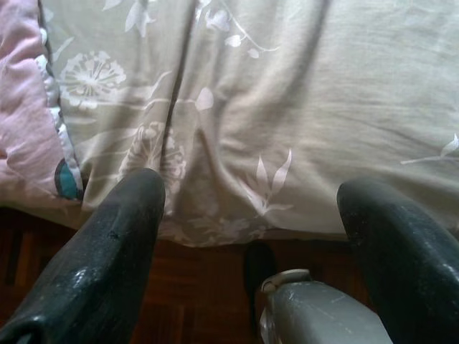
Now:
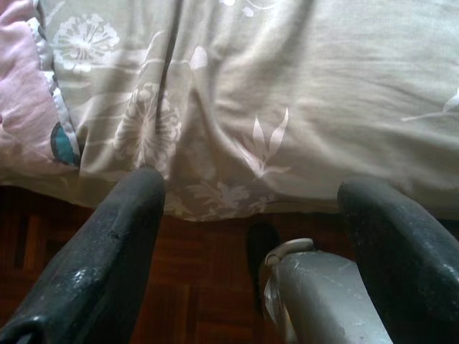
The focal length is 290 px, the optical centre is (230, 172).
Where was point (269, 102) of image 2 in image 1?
[273, 143]
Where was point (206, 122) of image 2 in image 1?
[210, 161]
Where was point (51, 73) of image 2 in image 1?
[58, 109]
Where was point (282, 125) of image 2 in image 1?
[286, 166]
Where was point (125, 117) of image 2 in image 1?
[130, 154]
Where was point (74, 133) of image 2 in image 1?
[78, 169]
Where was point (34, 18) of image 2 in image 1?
[42, 56]
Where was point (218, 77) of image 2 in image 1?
[223, 117]
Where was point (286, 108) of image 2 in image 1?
[289, 149]
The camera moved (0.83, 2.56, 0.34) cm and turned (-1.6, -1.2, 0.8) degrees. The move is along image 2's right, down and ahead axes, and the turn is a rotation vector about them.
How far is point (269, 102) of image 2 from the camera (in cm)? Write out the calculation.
Same point in image 1: (273, 143)
Lens distortion: small
Without the rotation = (273, 143) rotated by (1.6, 1.2, -0.8) degrees = (279, 134)
Shift in y = 134 - 102 = 32 px
Pixels from centre = 134 - 172 = -38 px
Depth = (focal length * move down - pixels from centre * move ahead) / shift = (290 * 2.56 - (-38) * 0.34) / 32 = (742.4 - (-12.92)) / 32 = 755.32 / 32 = 23.6 cm
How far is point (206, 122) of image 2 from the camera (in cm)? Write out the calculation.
Same point in image 1: (210, 161)
Lens distortion: small
Without the rotation = (210, 161) rotated by (1.6, 1.2, -0.8) degrees = (216, 153)
Shift in y = 153 - 122 = 31 px
Pixels from centre = 153 - 172 = -19 px
Depth = (focal length * move down - pixels from centre * move ahead) / shift = (290 * 2.56 - (-19) * 0.34) / 31 = (742.4 - (-6.46)) / 31 = 748.86 / 31 = 24.2 cm
